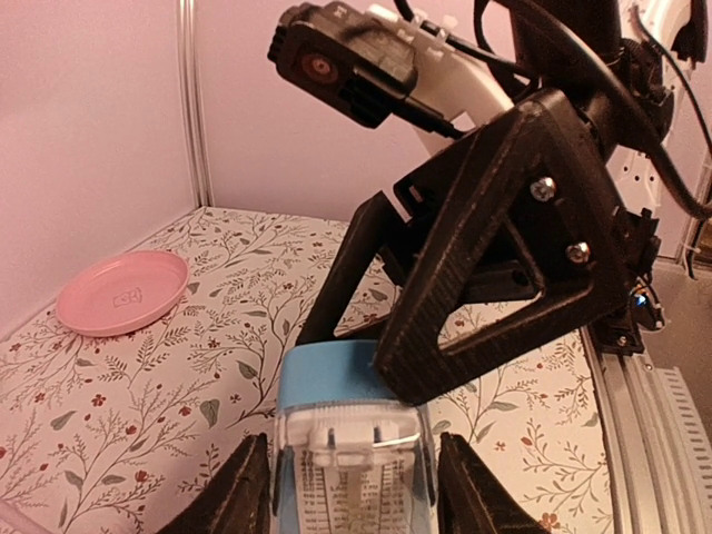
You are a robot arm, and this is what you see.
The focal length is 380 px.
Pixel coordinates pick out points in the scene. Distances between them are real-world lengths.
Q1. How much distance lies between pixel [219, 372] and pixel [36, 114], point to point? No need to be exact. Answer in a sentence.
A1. I'd say 46 cm.

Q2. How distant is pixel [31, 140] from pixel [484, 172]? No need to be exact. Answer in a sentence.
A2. My estimate is 60 cm.

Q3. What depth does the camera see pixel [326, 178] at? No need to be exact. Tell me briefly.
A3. Roughly 71 cm from the viewpoint.

